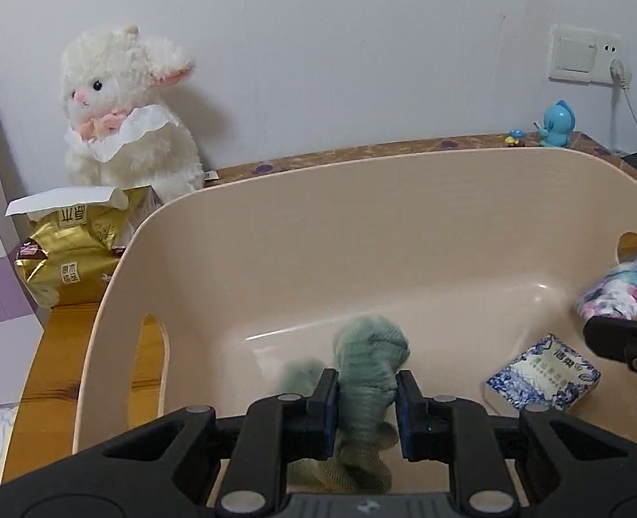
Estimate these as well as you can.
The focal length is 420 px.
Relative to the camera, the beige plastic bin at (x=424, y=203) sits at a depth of 26.1 centimetres.
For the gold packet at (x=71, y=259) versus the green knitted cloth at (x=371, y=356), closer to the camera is the green knitted cloth.
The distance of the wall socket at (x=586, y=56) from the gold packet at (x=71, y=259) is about 72.1 centimetres.
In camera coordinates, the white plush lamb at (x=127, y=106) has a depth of 37.8 centimetres.
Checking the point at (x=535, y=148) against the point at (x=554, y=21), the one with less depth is the point at (x=535, y=148).
